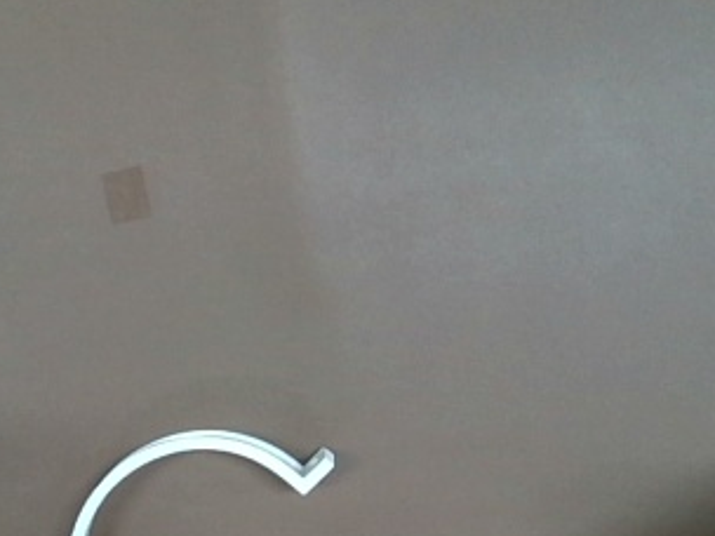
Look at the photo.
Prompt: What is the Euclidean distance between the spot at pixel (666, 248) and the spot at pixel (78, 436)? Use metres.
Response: approx 0.366 metres

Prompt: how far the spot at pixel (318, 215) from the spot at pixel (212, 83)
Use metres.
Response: Looks like 0.097 metres.

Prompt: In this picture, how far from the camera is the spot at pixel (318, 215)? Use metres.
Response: Depth: 0.543 metres.

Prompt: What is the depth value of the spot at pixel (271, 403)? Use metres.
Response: Roughly 0.535 metres.

